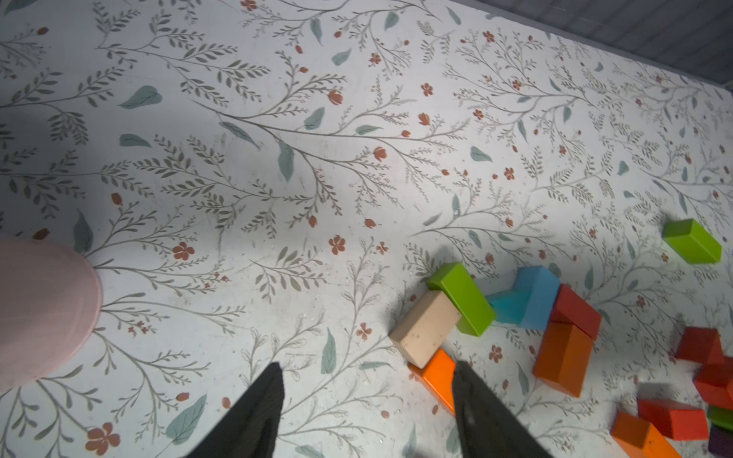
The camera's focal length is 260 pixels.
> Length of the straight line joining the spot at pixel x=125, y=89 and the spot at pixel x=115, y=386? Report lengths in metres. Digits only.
0.223
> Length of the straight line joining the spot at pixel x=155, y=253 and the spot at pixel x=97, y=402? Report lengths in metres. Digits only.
0.099
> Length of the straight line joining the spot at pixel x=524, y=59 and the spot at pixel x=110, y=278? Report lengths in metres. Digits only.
0.530
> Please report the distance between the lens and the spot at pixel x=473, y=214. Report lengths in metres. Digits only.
0.294
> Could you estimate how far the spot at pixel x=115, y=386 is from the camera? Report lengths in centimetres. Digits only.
18.0
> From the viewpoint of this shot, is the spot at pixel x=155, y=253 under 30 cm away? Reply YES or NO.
YES.
